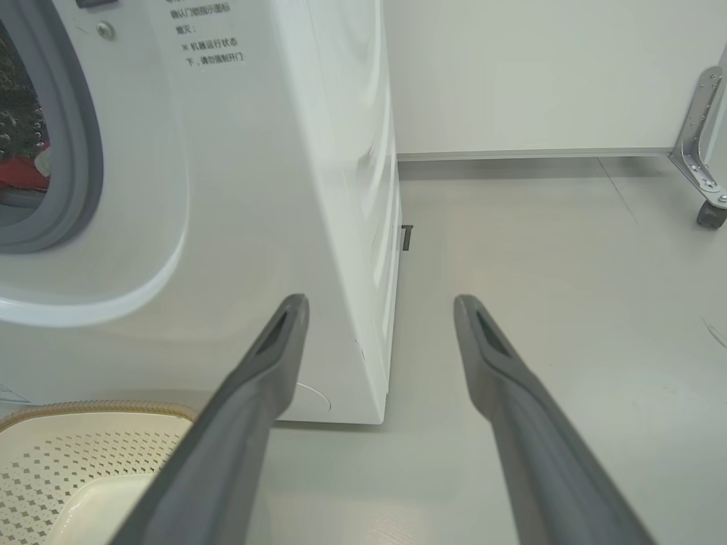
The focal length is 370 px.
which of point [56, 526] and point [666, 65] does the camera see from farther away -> point [666, 65]
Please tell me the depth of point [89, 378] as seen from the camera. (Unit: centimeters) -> around 42cm
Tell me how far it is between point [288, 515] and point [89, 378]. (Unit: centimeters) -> around 27cm
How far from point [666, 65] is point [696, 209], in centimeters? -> around 27cm
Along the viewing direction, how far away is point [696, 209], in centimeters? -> around 67cm
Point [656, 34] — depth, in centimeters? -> around 57cm
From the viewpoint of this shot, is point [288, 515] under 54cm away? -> yes
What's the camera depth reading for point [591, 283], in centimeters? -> around 58cm
